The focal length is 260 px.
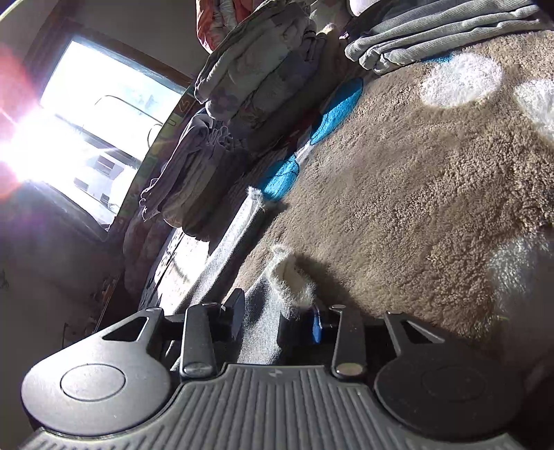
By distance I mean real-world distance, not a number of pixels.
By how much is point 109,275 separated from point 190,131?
2065 mm

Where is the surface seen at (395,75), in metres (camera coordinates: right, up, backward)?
(0.115, 0.149, -0.190)

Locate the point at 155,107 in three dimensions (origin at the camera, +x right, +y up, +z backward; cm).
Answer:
(-88.7, 95.2, -162.6)

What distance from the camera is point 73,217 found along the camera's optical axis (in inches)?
60.93

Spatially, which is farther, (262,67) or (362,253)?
(262,67)

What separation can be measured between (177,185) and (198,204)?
6.5 centimetres

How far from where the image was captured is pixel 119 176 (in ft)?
5.755

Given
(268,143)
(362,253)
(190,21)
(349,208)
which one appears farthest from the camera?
(190,21)

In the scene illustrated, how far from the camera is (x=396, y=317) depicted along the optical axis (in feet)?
0.261

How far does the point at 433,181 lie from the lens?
0.116 metres

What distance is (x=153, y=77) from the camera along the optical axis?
149.7 centimetres

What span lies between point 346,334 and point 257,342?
90 mm

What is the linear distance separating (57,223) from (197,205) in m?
1.933

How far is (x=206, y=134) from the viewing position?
18.66 inches

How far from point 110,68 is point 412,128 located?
2.188 meters

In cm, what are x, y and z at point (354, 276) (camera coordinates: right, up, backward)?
(4.6, -2.4, -13.9)

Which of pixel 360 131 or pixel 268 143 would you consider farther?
pixel 268 143

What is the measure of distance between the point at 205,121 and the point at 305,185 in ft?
1.398

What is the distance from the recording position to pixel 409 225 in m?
0.119

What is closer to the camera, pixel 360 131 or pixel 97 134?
pixel 360 131

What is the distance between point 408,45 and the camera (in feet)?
0.526

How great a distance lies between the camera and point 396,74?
18.9 cm

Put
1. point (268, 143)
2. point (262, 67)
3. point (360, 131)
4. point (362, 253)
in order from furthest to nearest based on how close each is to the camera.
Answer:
point (268, 143) → point (262, 67) → point (360, 131) → point (362, 253)
